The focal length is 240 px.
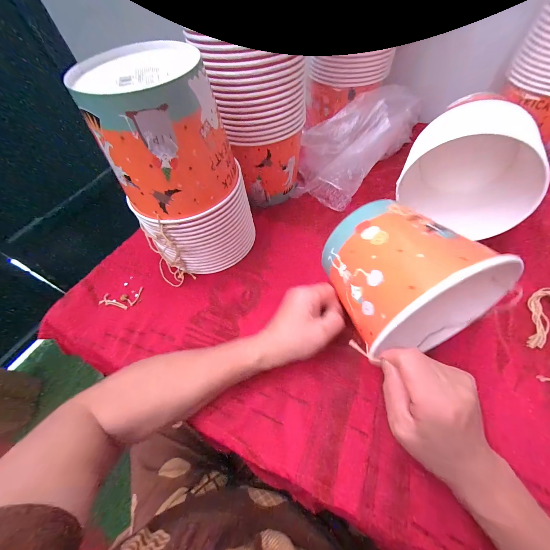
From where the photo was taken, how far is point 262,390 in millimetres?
300

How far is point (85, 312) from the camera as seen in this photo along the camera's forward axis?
1.231 feet

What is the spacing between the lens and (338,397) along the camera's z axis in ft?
0.953

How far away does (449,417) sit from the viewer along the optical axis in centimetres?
18.0

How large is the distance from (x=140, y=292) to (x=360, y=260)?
0.343 meters

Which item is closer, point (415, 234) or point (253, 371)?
point (415, 234)

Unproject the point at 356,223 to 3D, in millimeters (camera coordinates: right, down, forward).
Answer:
(93, -59, 277)

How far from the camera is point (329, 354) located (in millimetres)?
314

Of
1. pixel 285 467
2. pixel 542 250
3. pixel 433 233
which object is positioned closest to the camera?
pixel 433 233

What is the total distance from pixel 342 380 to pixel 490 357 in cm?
19.2

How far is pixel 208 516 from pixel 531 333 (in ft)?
1.453

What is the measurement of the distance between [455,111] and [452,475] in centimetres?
47.0

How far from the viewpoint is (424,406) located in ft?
0.627

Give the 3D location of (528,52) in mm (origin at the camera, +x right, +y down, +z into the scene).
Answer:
(440, -385, 418)

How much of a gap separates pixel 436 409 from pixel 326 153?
0.452 metres

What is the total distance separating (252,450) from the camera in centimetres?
26.6

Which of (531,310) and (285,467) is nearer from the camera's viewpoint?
(285,467)

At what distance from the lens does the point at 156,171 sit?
0.259m

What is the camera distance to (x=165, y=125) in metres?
0.231

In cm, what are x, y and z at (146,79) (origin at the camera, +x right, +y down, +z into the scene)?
(-13.1, -19.9, 24.6)

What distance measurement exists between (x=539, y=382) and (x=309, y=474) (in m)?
0.290

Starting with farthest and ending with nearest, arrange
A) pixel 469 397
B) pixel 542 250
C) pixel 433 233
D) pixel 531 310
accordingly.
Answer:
pixel 542 250 > pixel 531 310 > pixel 433 233 > pixel 469 397

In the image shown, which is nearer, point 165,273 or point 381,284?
point 381,284
